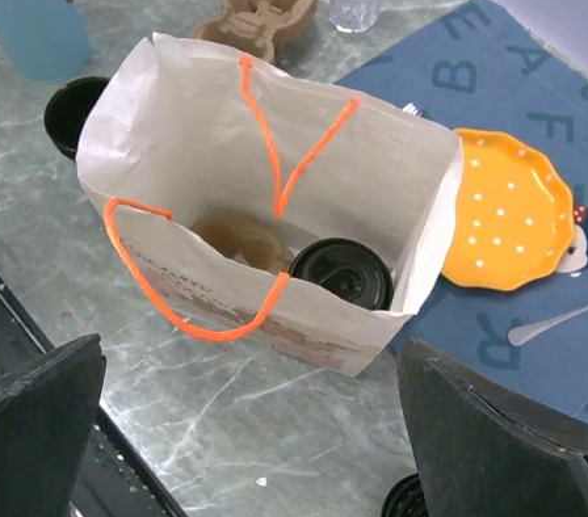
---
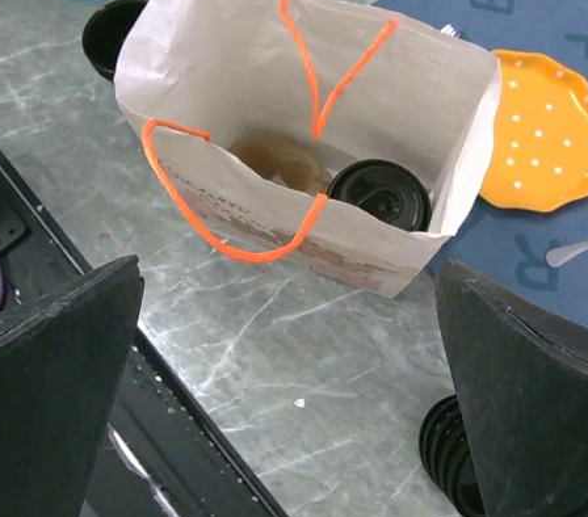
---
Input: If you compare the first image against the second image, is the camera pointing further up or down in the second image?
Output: down
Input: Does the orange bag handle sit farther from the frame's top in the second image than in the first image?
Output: no
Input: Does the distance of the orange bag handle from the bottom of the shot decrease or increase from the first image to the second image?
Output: increase
